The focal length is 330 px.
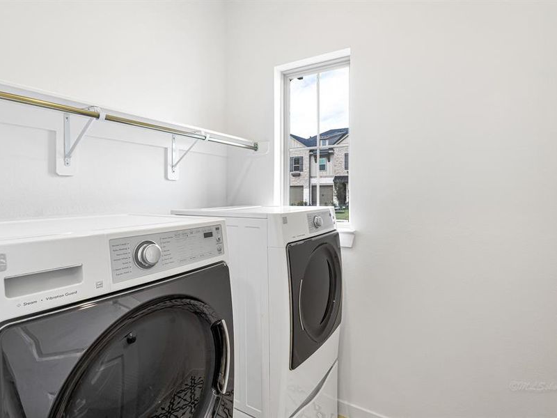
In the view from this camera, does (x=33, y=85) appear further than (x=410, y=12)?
No

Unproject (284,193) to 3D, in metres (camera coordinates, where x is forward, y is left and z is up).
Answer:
(2.20, -0.04, 0.10)

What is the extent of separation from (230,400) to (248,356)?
1.12 feet

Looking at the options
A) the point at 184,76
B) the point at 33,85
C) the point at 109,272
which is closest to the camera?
the point at 109,272

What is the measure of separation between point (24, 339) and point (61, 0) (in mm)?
1393

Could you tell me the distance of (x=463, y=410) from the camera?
1.58 meters

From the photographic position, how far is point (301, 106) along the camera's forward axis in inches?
85.4

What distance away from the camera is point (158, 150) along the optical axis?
1.79 meters

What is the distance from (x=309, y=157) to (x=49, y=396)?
1.78 meters

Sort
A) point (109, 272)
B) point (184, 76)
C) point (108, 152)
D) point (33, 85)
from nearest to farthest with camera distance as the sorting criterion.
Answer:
point (109, 272) < point (33, 85) < point (108, 152) < point (184, 76)

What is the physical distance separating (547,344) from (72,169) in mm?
2125

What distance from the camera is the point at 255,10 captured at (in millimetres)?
2143

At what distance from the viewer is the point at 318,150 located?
210 cm

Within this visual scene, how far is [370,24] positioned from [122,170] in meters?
1.47

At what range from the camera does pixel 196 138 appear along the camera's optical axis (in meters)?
1.83

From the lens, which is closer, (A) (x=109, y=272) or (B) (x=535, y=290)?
(A) (x=109, y=272)

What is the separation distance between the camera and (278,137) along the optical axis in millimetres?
2129

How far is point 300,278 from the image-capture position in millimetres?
1351

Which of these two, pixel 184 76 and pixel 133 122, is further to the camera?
pixel 184 76

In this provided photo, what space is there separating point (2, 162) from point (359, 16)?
1.77 m

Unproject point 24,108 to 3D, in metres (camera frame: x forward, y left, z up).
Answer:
(1.25, 0.95, 0.37)

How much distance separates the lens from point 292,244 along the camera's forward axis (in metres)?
1.33

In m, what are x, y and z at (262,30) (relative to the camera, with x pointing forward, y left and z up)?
(2.13, 0.10, 1.13)
